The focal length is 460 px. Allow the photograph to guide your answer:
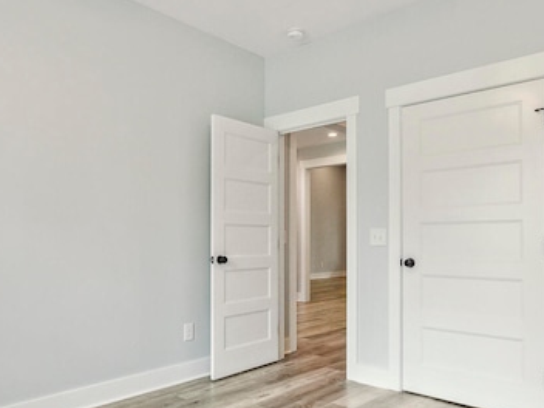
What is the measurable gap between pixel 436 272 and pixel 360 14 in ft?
6.33

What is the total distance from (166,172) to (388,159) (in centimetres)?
162

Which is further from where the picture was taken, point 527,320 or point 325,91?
point 325,91

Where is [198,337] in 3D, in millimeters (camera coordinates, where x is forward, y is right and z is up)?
(3556, -574, -1057)

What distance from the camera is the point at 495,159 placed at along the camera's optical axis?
2847 millimetres

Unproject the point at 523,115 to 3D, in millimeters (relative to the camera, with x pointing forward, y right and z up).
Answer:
(2768, 1488, 517)

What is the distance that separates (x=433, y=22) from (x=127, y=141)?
7.31 feet

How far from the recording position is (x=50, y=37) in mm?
2883

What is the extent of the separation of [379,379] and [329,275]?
7.27 m

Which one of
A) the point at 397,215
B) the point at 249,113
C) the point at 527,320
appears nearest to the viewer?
the point at 527,320

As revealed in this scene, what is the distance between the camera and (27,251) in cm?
268

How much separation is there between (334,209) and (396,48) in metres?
7.59

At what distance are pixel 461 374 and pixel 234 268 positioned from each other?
5.84ft

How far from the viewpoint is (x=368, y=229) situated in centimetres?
341

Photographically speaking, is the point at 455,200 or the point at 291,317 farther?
the point at 291,317

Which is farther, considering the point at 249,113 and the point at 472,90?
the point at 249,113

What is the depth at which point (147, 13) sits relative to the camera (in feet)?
11.2

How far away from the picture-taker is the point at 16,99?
8.88 ft

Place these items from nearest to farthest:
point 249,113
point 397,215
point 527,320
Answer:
point 527,320 → point 397,215 → point 249,113

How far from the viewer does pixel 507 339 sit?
8.96 ft

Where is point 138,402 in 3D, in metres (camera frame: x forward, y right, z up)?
(2.97, -0.88, -1.32)

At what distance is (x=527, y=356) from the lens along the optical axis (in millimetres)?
2636

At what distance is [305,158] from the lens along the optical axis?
797 cm
